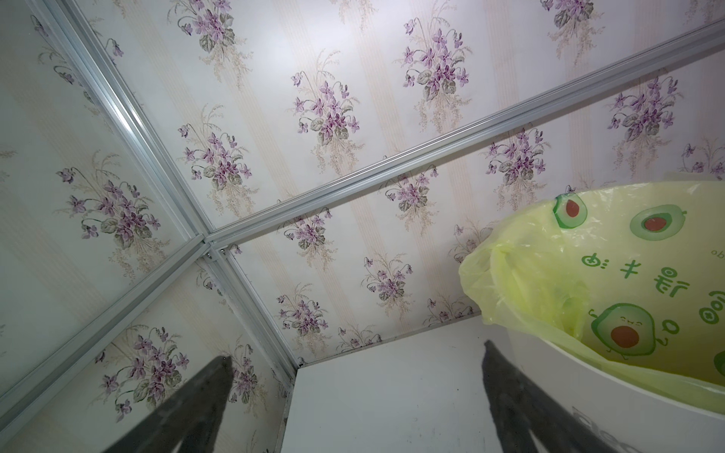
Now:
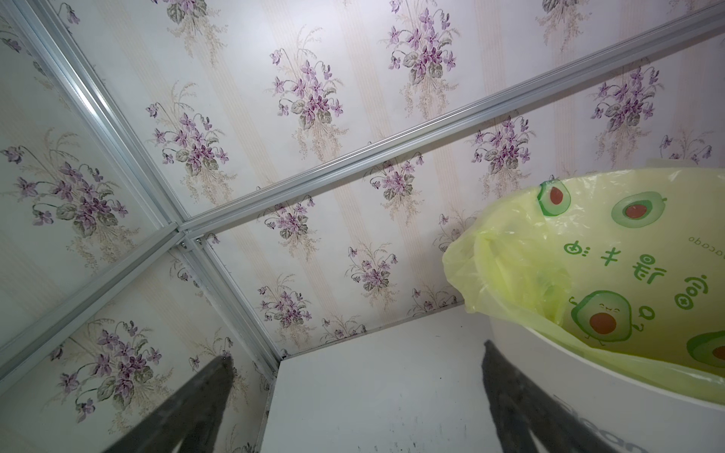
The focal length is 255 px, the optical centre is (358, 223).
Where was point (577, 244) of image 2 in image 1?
[595, 256]
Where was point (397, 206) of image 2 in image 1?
[412, 217]
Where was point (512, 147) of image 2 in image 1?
[527, 159]
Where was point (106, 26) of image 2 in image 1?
[146, 57]
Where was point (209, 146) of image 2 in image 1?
[233, 163]
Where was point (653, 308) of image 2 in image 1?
[677, 322]
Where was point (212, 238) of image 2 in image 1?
[235, 248]
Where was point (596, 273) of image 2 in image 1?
[616, 285]
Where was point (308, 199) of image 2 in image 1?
[326, 211]
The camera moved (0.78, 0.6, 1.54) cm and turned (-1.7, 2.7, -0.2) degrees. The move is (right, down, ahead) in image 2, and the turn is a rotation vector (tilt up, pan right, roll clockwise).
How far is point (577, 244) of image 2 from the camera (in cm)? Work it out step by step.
Same point in image 1: (595, 256)
Lens distortion: small
With the camera's turn undone = (595, 256) rotated by (1.7, -2.7, 0.2) degrees = (573, 248)
Disparity in x = 573 - 577 = -4 px, too small to triangulate
Depth ≈ 32.1 cm
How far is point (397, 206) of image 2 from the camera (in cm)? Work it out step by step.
Same point in image 1: (412, 217)
Lens distortion: small
With the camera's turn undone = (412, 217) rotated by (1.7, -2.7, 0.2) degrees = (400, 210)
Disparity in y = 210 - 206 = 4 px, too small to triangulate
Depth ≈ 51.7 cm
